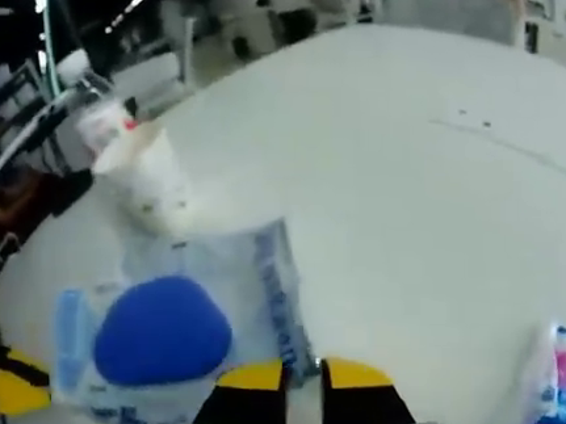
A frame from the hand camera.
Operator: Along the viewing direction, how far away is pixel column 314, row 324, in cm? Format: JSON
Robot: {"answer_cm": 14}
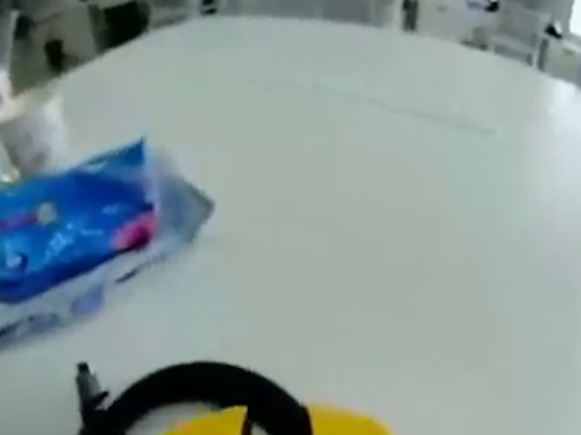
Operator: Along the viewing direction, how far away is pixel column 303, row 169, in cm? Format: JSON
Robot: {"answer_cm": 29}
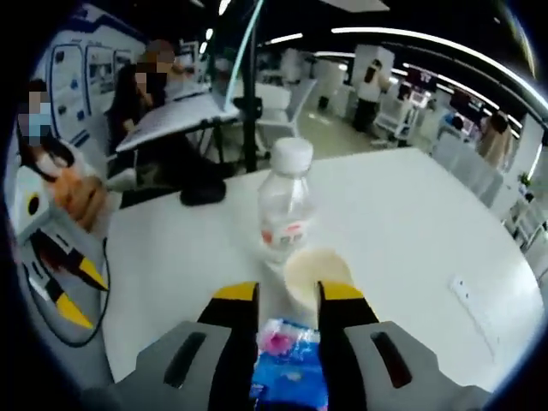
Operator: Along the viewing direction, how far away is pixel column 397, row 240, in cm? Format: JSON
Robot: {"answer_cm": 29}
